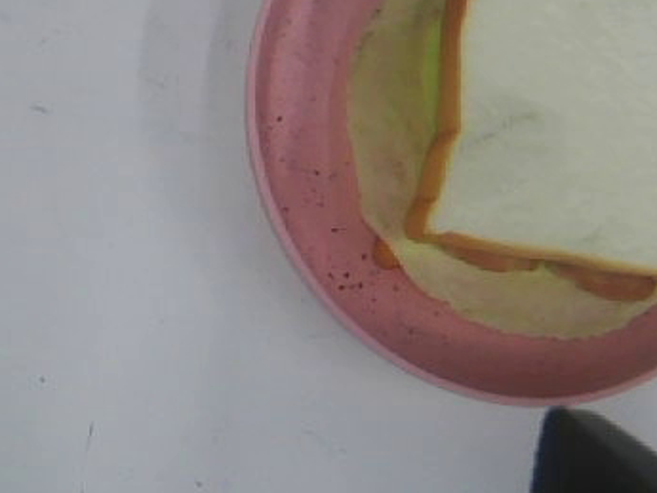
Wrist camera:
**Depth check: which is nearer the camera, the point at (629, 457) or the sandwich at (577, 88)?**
point at (629, 457)

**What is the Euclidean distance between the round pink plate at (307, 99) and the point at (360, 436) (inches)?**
5.0

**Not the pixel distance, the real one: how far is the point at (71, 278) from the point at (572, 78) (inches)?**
7.4

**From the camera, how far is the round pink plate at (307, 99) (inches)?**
14.2

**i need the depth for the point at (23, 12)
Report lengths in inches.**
13.3

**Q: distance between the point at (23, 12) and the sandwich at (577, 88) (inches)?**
7.8

